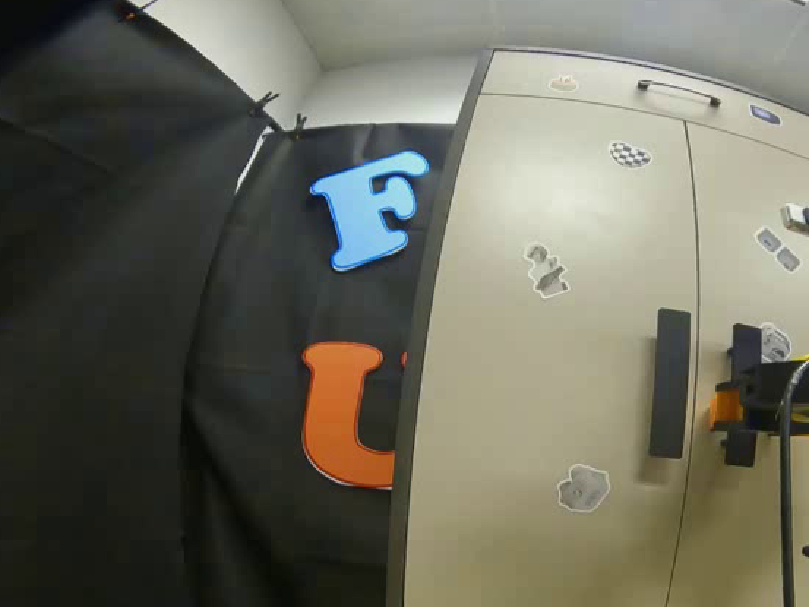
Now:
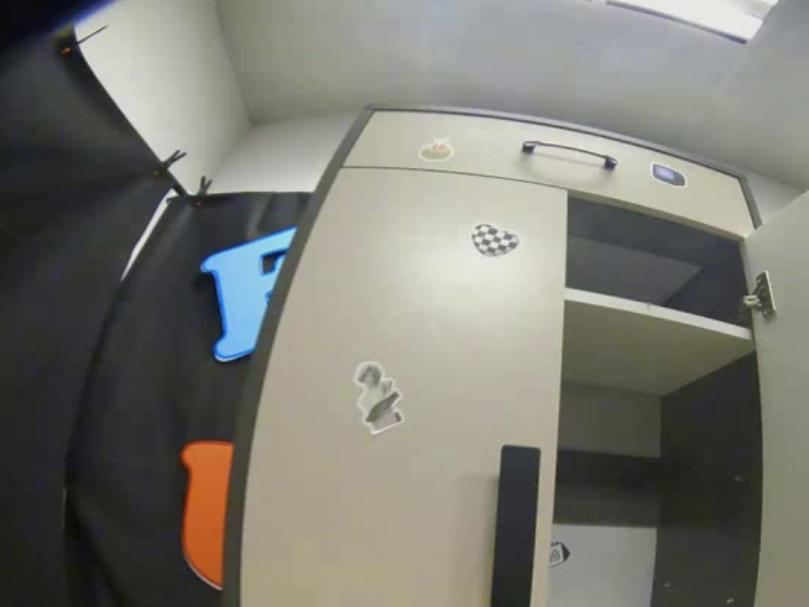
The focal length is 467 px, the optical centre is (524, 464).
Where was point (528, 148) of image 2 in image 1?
[643, 85]
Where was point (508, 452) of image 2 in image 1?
[663, 315]
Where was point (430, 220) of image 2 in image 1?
[570, 137]
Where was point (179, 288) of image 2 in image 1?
[289, 210]
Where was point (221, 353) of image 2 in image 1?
[339, 263]
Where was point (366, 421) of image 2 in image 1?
[536, 289]
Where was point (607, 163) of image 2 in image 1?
[712, 101]
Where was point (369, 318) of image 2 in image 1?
[532, 210]
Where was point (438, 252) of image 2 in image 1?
[582, 162]
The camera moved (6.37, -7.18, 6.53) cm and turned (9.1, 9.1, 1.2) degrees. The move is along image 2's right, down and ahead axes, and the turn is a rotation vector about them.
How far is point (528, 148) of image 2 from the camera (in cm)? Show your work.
In image 1: (643, 85)
Lens distortion: too large to triangulate
Depth by eye ~ 39.6 cm
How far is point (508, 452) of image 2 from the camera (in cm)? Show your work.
In image 1: (663, 315)
Lens distortion: too large to triangulate
Depth by eye ~ 32.2 cm
